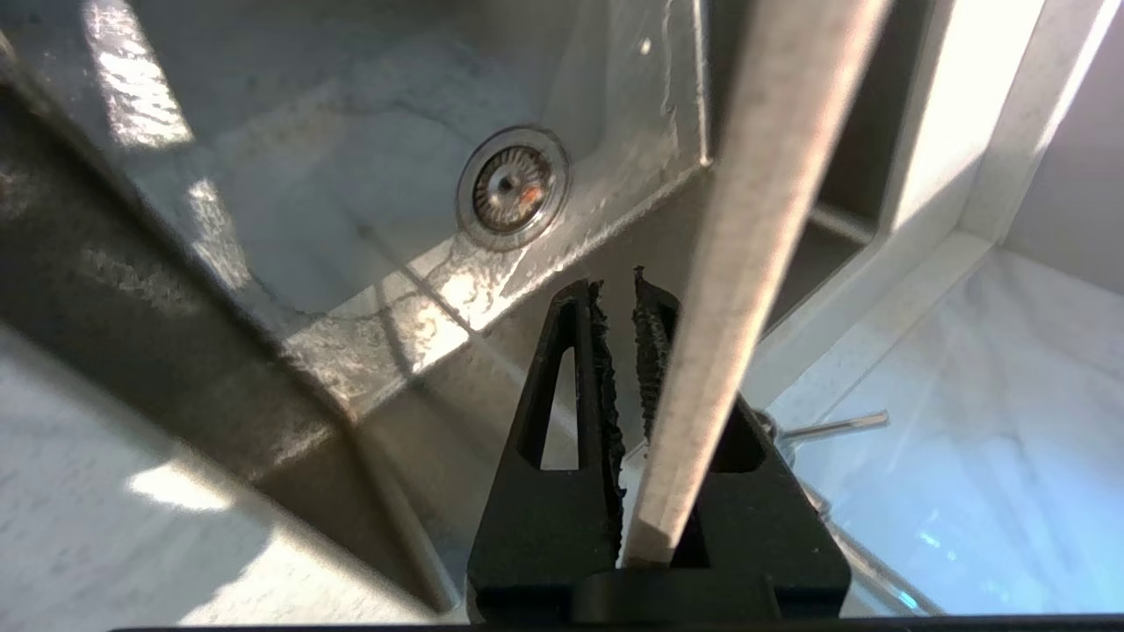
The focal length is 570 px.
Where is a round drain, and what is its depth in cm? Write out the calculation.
Location: (513, 178)
Edges: (483, 245), (541, 130)
Span in pixels = √((541 - 483)² + (245 - 130)²) = 129 px
Actual span ≈ 11.3 cm
Depth = focal length × actual span / span in pixels = 570 × 11.3 / 129 = 49.9 cm
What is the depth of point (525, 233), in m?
0.535
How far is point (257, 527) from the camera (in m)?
0.232
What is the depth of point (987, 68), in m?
0.467
